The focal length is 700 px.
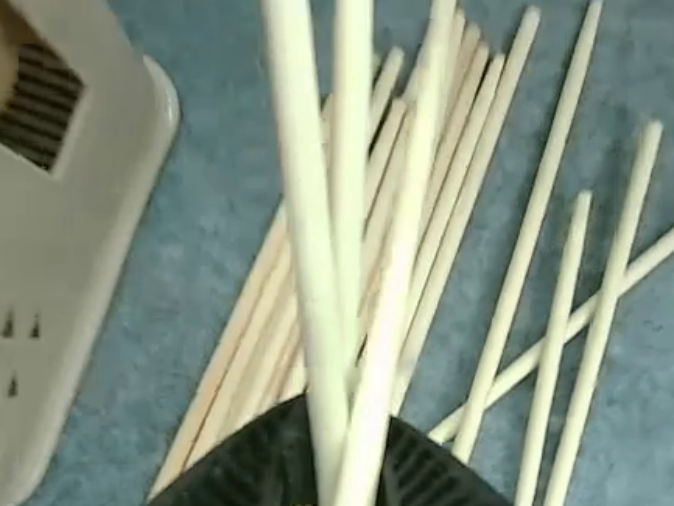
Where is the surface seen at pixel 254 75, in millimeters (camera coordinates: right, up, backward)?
(-27, 59, -240)

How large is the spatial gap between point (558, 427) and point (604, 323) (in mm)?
36

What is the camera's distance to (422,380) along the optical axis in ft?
0.720

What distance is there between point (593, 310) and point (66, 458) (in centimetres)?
17.2

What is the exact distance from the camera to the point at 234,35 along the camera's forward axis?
24.2 centimetres

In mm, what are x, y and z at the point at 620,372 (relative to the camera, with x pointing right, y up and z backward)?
(90, -38, -217)

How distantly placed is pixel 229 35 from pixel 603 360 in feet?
0.533

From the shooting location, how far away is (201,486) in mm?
101

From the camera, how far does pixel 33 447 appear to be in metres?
0.221

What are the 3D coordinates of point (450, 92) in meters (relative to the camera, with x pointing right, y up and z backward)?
(0.037, 0.053, -0.232)

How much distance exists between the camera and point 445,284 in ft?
0.736

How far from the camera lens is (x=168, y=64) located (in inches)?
9.51

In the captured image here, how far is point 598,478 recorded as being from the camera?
21.2 centimetres

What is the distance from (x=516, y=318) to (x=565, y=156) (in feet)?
0.185

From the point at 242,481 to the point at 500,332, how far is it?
132 millimetres

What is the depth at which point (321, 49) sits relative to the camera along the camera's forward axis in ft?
0.791

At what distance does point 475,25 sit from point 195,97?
9.6 centimetres

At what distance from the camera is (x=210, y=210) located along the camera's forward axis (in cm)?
23.3
